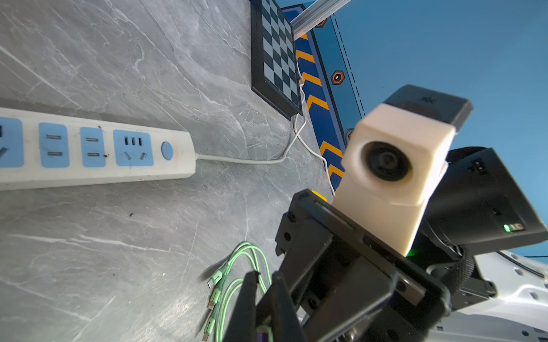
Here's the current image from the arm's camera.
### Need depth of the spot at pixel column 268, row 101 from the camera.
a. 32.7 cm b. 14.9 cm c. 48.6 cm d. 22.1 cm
c

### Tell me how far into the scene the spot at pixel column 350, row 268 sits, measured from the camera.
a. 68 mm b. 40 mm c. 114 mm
c

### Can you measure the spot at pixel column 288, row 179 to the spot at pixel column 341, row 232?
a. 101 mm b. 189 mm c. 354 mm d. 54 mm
c

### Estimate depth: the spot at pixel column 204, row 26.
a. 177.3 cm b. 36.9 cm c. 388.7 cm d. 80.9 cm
b

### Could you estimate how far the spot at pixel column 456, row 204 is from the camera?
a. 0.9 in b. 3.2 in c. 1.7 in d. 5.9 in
d

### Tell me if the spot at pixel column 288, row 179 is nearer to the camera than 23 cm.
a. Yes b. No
b

